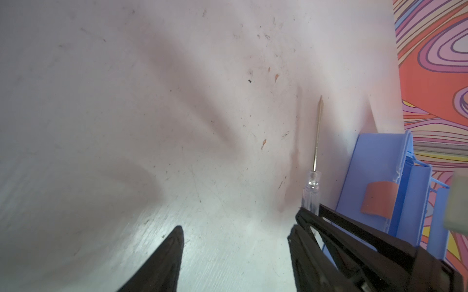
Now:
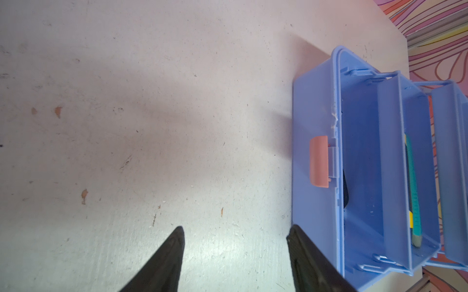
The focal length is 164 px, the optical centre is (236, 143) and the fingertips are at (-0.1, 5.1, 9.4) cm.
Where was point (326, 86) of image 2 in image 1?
[394, 151]
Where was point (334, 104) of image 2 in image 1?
[399, 166]
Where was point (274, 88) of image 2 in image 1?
[350, 132]
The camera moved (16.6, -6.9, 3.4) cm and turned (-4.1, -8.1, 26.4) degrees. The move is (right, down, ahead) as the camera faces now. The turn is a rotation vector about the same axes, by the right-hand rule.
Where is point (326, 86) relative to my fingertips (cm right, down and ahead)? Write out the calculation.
Match in image 1: (394, 151)
Lens distortion: small
Without the rotation = (394, 151) rotated by (4.1, 8.1, -26.4) degrees = (430, 50)
Parallax in x = 430 - 326 = 104 px
Pixels from centre = 430 - 236 = 194 px
Depth = (focal length · move right - pixels from centre · move ahead) / parallax = (164 · 16.6 - 194 · 3.4) / 104 = (2722.4 - 659.6) / 104 = 2062.8 / 104 = 19.8 cm
Right of the camera ≈ 10.9 cm
Down from the camera ≈ -6.5 cm
Offset = (right, down, depth) - fingertips = (10.9, -6.5, 19.8) - (-0.1, 5.1, 9.4) = (11.0, -11.6, 10.4) cm
Between the fingers? no
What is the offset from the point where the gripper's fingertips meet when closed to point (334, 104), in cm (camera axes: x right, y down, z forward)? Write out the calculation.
Match in image 1: (399, 166)
Lens distortion: small
Without the rotation = (399, 166) rotated by (4.1, 8.1, -26.4) degrees = (443, 63)
Parallax in x = 443 - 334 = 109 px
Pixels from centre = 443 - 236 = 207 px
Depth = (focal length · move right - pixels from centre · move ahead) / parallax = (164 · 16.6 - 207 · 3.4) / 109 = (2722.4 - 703.8) / 109 = 2018.6 / 109 = 18.5 cm
Right of the camera ≈ 11.2 cm
Down from the camera ≈ -4.1 cm
Offset = (right, down, depth) - fingertips = (11.2, -4.1, 18.5) - (-0.1, 5.1, 9.4) = (11.3, -9.2, 9.1) cm
Between the fingers? no
